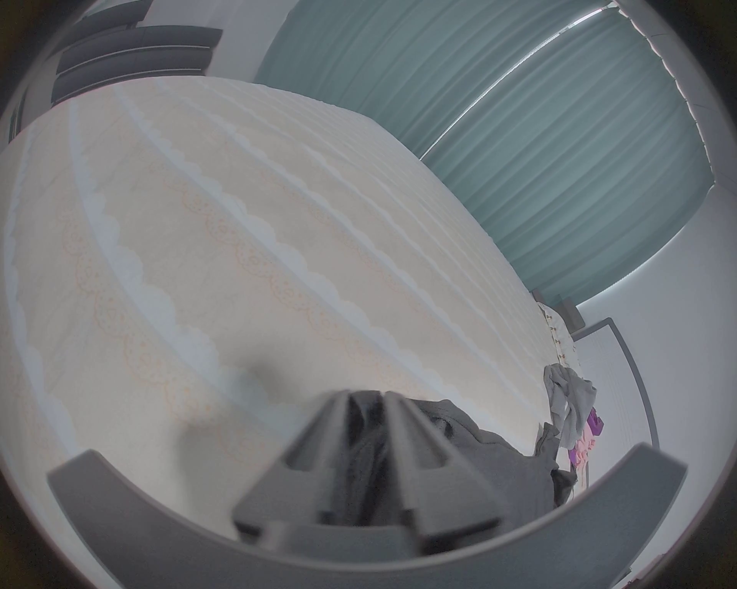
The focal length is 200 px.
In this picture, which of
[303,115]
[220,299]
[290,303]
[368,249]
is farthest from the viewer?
[303,115]

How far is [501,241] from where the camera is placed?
4.058 ft

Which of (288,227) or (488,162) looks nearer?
(288,227)

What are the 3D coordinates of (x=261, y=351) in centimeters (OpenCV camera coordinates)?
(-5.3, 2.9, 9.1)

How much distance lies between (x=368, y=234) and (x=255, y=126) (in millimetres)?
211

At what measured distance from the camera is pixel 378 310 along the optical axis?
0.506ft

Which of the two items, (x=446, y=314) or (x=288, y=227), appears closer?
(x=288, y=227)

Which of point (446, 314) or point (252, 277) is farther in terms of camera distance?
point (446, 314)

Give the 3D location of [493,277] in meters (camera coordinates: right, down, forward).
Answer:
(0.329, -0.046, 0.472)

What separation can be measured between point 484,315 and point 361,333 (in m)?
0.246

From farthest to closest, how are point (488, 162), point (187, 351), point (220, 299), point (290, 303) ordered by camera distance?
point (488, 162) > point (290, 303) > point (220, 299) > point (187, 351)

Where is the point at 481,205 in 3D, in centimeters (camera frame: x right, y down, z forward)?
(76.2, -60.0, 115.6)

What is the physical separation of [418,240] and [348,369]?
21.4 cm

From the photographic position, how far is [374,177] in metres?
0.301

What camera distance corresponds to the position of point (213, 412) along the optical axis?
0.213ft

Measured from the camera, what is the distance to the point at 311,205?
0.552 feet

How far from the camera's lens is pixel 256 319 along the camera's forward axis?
0.097 m

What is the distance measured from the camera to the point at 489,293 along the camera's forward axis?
376 millimetres

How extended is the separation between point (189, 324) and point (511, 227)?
159.3 cm

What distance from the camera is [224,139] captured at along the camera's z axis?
0.142 metres

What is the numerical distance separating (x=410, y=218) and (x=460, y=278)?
4.85 inches

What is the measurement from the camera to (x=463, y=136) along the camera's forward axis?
949mm

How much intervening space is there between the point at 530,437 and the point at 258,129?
1.917 feet
